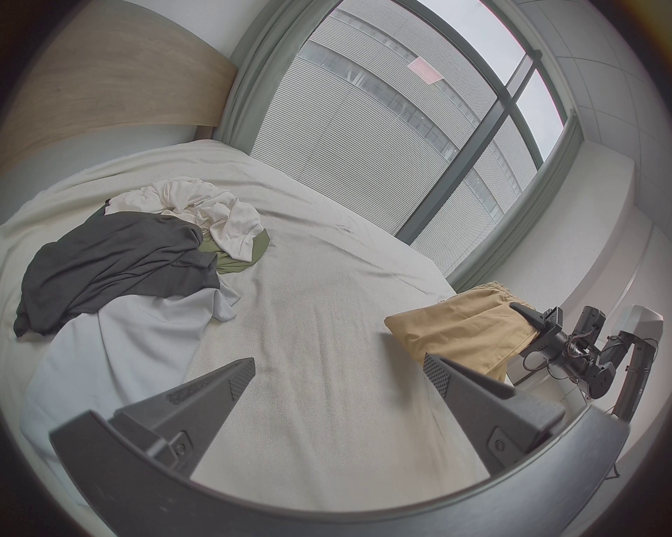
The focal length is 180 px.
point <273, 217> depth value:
0.516 m
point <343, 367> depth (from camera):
0.286 m
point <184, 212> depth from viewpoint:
0.276 m
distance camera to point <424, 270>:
1.068 m
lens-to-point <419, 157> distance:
1.151 m
